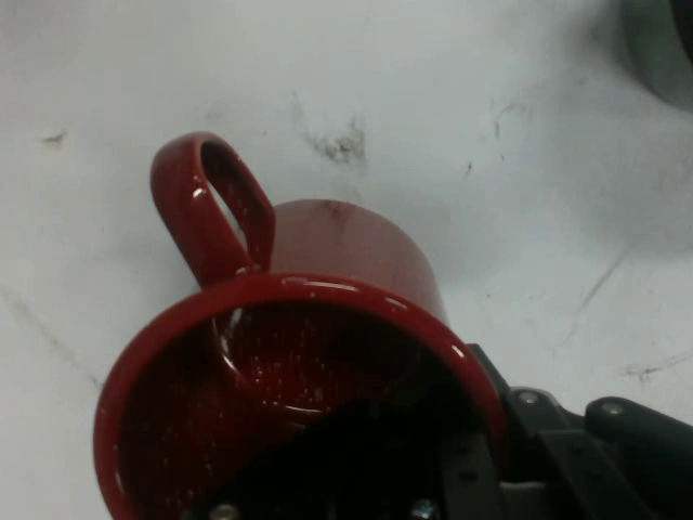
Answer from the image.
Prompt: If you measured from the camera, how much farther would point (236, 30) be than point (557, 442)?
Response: 133mm

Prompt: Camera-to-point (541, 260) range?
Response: 245mm

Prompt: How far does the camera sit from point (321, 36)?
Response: 239mm

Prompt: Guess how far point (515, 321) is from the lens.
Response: 252mm

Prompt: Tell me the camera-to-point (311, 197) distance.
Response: 253mm

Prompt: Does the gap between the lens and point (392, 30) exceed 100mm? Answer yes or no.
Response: yes

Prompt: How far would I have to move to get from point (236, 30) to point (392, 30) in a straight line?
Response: 58mm

